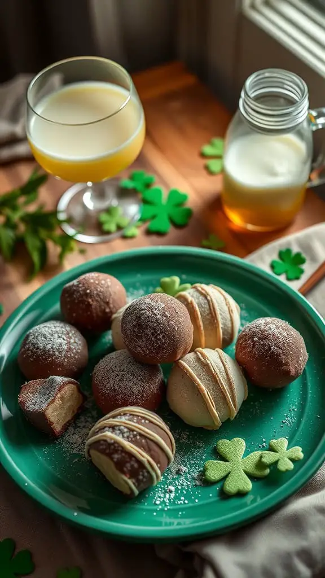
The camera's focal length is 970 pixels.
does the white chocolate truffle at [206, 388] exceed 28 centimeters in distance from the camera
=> yes
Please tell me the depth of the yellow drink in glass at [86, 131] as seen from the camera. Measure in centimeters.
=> approximately 60.8 centimeters
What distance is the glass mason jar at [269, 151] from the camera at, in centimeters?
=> approximately 62.4 centimeters
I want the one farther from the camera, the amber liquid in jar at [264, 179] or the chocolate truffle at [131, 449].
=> the amber liquid in jar
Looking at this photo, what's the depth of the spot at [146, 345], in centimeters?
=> approximately 53.2 centimeters
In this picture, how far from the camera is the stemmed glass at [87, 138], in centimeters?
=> approximately 61.1 centimeters
